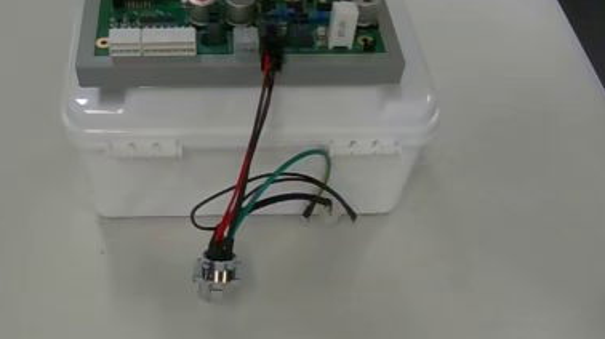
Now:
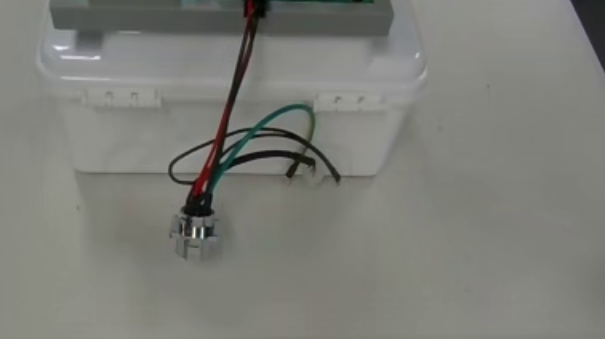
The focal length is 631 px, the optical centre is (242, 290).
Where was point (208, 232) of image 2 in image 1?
[230, 276]
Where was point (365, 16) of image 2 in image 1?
[377, 66]
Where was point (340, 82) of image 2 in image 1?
[354, 127]
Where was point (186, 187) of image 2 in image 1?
[208, 233]
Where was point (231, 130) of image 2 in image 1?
[251, 176]
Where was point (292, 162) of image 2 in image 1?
[309, 203]
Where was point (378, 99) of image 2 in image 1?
[392, 143]
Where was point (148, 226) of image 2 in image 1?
[170, 268]
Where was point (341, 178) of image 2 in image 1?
[357, 216]
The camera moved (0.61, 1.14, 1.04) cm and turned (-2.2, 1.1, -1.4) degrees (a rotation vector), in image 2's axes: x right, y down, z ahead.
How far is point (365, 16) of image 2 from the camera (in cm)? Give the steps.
Same point in image 1: (377, 66)
Lens distortion: small
Without the rotation = (377, 66) rotated by (2.2, -1.1, 1.4) degrees = (372, 43)
Shift in y = 43 - 16 = 27 px
Pixels from centre = 43 - 290 = -247 px
Depth = (focal length × move down - pixels from centre × move ahead) / shift = (631 × 1.14 - (-247) × 1.04) / 27 = (719.34 - (-256.88)) / 27 = 976.22 / 27 = 36.2 cm
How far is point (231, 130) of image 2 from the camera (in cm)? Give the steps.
Same point in image 1: (251, 176)
Lens distortion: small
Without the rotation = (251, 176) rotated by (2.2, -1.1, 1.4) degrees = (242, 151)
Shift in y = 151 - 130 = 21 px
Pixels from centre = 151 - 290 = -139 px
Depth = (focal length × move down - pixels from centre × move ahead) / shift = (631 × 1.14 - (-139) × 1.04) / 21 = (719.34 - (-144.56)) / 21 = 863.9 / 21 = 41.1 cm
